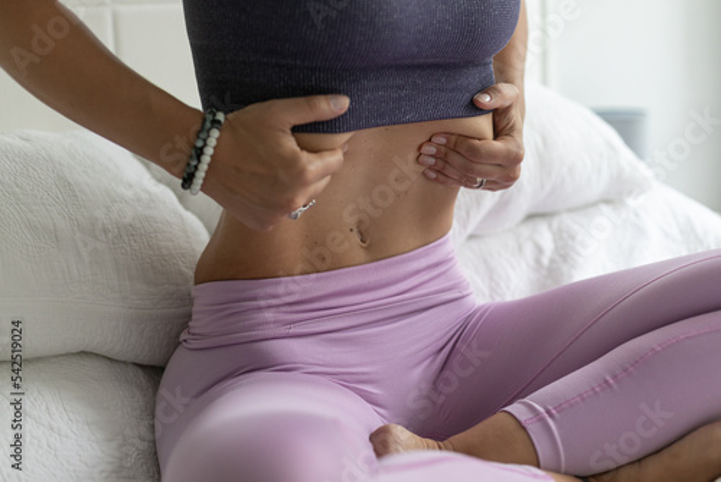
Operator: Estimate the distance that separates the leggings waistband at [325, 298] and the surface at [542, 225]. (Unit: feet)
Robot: 2.2 ft
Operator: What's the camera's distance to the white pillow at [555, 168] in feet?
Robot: 6.2 ft
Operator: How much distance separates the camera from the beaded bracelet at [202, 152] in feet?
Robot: 3.9 ft
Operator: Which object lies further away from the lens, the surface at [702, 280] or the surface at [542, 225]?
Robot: the surface at [542, 225]
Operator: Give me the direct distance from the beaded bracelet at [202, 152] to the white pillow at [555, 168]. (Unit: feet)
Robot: 2.6 ft
